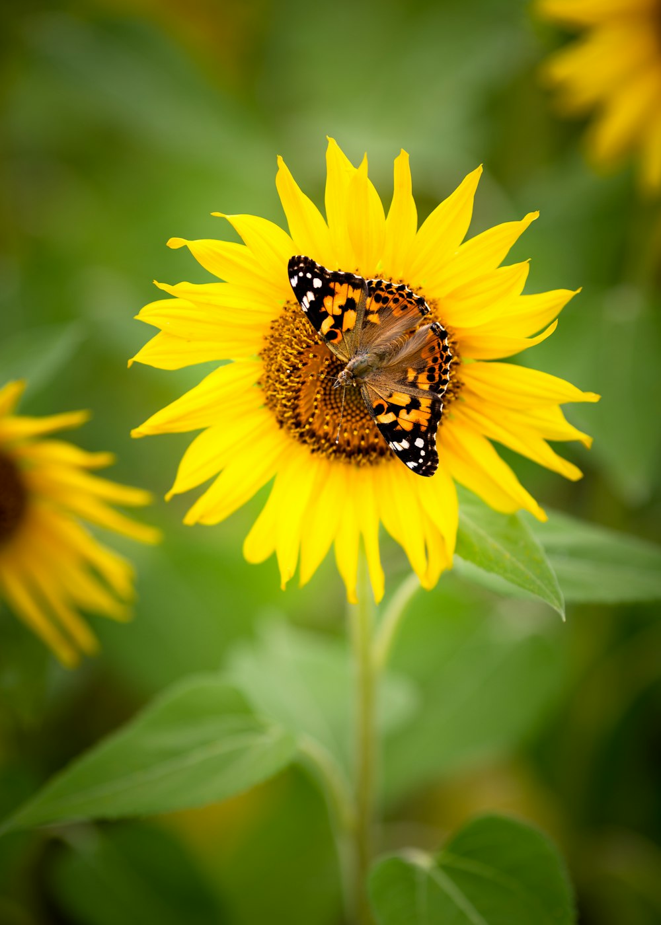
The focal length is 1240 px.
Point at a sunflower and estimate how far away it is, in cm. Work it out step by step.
Location: (304, 372)
Edge pixels: (133, 435), (566, 302)
Apparent size = sqrt((566 - 133)^2 + (435 - 302)^2) = 453 px
Actual size ≈ 11.9 cm
Distance = focal length * actual size / apparent size = 1240 * 11.9 / 453 = 32.6 cm
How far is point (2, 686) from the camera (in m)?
0.406
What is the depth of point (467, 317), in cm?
31.8
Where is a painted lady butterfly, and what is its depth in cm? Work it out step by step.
Location: (381, 353)
Edge pixels: (302, 256), (437, 466)
Apparent size = sqrt((437 - 302)^2 + (466 - 256)^2) = 250 px
Actual size ≈ 6.5 cm
Distance = focal length * actual size / apparent size = 1240 * 6.5 / 250 = 32.2 cm
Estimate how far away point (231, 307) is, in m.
0.324
